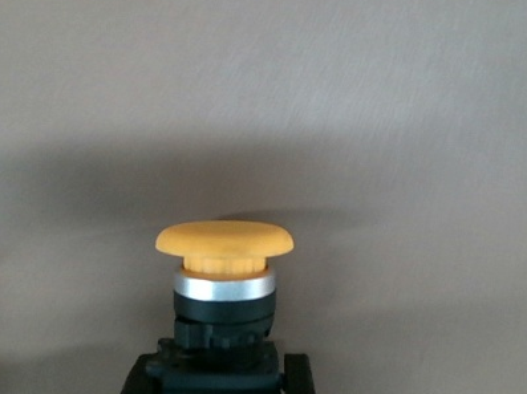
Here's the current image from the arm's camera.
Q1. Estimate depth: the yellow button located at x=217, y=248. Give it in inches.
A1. 5.7 inches.

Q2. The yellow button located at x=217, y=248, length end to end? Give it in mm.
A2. 40 millimetres.

